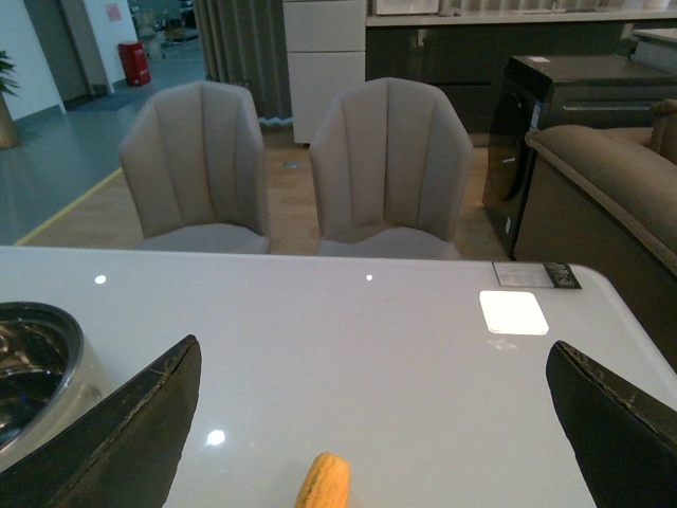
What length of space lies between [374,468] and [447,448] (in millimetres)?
88

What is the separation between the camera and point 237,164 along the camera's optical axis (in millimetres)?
1192

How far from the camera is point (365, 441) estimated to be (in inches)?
18.32

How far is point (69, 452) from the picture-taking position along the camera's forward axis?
0.064 meters

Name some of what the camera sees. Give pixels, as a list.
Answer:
- brown sofa (615,180)

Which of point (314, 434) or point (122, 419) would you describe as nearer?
point (122, 419)

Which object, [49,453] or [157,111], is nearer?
[49,453]

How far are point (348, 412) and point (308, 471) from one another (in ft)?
0.302

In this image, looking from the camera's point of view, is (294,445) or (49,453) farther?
(294,445)

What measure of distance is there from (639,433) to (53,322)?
1.640ft

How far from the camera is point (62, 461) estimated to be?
6.3 cm

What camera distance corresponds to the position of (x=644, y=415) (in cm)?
7.4

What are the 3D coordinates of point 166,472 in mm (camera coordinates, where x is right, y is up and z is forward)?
(-35, -43, 84)

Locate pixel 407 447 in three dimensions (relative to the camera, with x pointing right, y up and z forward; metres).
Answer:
(0.076, -0.207, 0.461)

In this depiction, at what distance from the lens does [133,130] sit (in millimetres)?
1152

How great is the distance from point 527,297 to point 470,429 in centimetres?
29.2

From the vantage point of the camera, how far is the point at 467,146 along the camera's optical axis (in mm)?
1083

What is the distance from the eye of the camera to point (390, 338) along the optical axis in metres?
0.618
